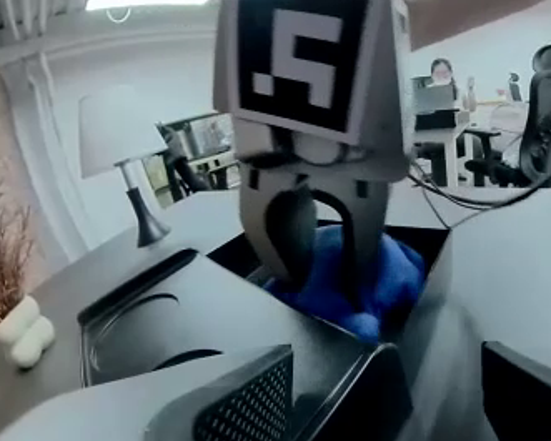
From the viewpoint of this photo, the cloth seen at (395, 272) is 16.0 cm away.
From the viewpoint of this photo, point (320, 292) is 16.4 cm away.
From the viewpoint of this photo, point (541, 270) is 15.3 cm away.
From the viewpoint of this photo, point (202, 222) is 67.9 cm away.
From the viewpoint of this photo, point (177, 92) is 365.2 cm away.
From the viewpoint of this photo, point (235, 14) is 10.4 cm away.
